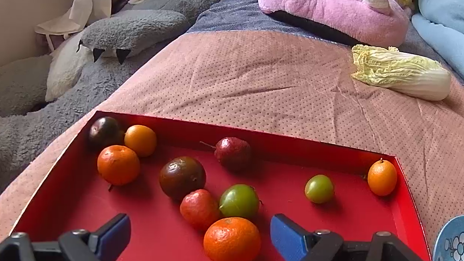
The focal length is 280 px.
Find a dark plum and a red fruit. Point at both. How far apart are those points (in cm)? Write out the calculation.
Dark plum: pixel (182, 177), depth: about 23.0 cm
Red fruit: pixel (199, 208), depth: about 21.3 cm
Difference in the image plane: about 2.7 cm
Depth difference = 23.0 - 21.3 = 1.7 cm
Straight-line distance = sqrt(difference in the image plane^2 + depth difference^2) = sqrt(2.7^2 + 1.7^2) = 3.2 cm
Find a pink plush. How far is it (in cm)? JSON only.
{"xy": [328, 2], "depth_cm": 49.6}
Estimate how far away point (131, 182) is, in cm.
26.0
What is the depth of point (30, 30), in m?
0.972
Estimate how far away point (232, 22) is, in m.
0.615
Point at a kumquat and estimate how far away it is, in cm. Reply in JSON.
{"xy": [382, 177], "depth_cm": 24.1}
